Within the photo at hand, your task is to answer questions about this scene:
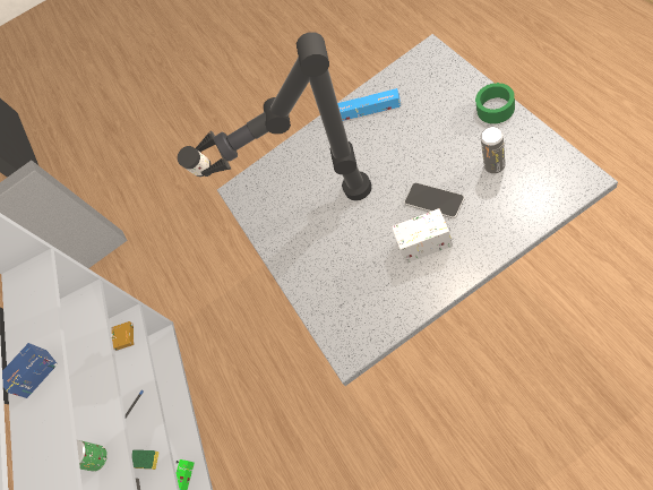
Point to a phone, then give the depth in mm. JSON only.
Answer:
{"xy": [435, 199], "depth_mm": 1517}

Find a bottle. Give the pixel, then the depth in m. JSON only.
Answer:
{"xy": [192, 161], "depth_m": 1.355}

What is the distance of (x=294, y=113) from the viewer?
280.3 centimetres

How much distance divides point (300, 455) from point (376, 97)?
4.118ft

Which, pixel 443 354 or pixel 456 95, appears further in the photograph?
pixel 443 354

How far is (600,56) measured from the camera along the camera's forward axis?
2434 mm

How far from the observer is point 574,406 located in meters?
1.882

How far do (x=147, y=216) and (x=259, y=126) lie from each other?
159.3cm

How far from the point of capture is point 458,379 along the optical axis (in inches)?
79.75

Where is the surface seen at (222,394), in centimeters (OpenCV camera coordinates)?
(-40.4, 58.0, 226.6)

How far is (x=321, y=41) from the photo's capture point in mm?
1167

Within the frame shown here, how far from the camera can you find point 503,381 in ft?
6.494

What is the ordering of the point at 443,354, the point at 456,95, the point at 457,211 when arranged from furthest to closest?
1. the point at 443,354
2. the point at 456,95
3. the point at 457,211

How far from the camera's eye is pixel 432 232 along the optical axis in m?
1.396

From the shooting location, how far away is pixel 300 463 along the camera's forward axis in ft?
6.758

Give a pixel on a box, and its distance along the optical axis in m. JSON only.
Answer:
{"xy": [422, 235], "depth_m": 1.400}

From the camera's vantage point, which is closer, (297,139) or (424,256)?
(424,256)

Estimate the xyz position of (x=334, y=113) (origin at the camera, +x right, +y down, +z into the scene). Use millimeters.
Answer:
(18, -295, 1308)

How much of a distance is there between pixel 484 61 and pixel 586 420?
1562 millimetres

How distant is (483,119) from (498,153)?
0.620 ft
